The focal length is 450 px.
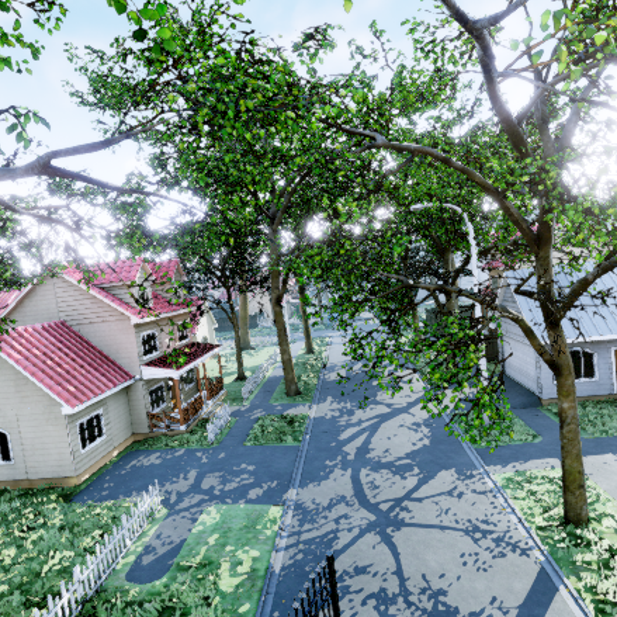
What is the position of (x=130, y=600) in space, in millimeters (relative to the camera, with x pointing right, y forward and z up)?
(-4573, 11143, -7454)

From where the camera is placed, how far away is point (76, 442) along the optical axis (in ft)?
59.8

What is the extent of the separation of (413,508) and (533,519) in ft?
11.0

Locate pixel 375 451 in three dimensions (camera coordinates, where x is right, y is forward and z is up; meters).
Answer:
(2.78, 19.10, -6.07)

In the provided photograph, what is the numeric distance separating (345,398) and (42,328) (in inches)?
671

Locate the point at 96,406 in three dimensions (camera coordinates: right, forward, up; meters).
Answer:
(-9.71, 19.91, -4.50)

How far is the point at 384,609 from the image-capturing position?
33.6 ft

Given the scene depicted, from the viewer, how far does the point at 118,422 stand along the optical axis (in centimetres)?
2168

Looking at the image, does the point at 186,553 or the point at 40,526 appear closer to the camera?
the point at 186,553

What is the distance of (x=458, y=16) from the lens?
6.35 metres

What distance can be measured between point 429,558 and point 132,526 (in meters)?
9.00

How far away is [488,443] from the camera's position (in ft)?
30.9

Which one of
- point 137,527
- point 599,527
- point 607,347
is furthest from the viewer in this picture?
point 607,347

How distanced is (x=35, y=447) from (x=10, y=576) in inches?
275

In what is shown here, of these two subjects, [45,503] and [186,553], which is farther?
[45,503]

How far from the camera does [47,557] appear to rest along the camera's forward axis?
41.5ft

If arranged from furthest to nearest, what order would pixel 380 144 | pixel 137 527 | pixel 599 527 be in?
pixel 137 527
pixel 599 527
pixel 380 144

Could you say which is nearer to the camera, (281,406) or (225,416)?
(225,416)

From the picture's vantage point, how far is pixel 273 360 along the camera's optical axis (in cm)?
4043

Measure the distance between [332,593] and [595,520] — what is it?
9138mm

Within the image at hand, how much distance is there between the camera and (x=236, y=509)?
15175mm

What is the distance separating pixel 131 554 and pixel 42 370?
9078 mm

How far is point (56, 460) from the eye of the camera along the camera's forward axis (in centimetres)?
1801
